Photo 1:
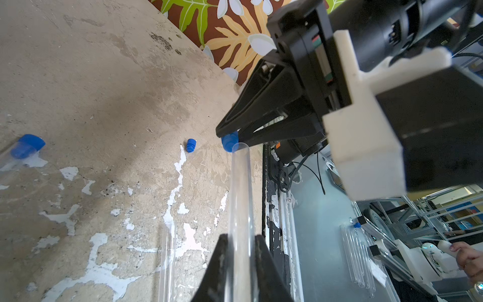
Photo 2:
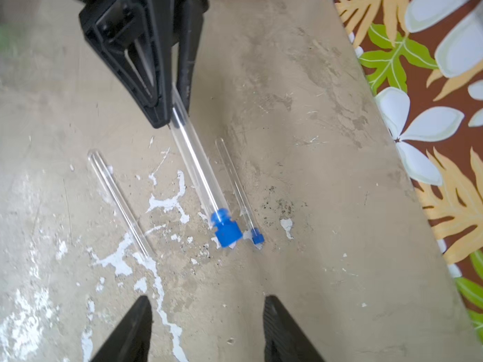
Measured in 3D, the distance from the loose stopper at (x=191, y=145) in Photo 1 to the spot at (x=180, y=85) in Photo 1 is seventeen centimetres.
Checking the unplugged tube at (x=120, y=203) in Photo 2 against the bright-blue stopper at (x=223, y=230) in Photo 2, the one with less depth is the bright-blue stopper.
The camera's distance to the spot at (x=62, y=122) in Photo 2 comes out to twenty-eight centimetres.
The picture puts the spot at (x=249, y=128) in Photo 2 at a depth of forty-one centimetres.
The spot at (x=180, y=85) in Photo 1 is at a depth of thirty-nine centimetres.
